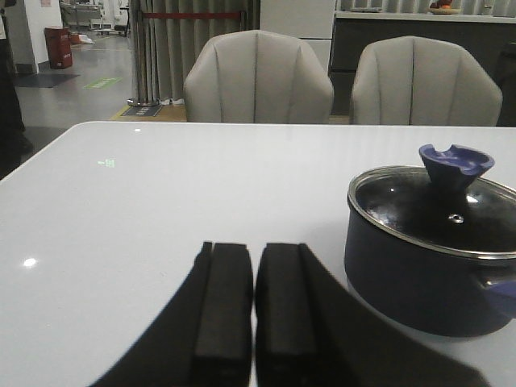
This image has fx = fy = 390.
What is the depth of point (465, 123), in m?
1.262
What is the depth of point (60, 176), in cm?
60.4
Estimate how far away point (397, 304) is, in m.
0.345
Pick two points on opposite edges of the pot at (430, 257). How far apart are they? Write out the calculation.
True size ≈ 16.3 cm
Opposite edges: (430, 144), (430, 332)
Apparent size = 332 - 144 = 188 px
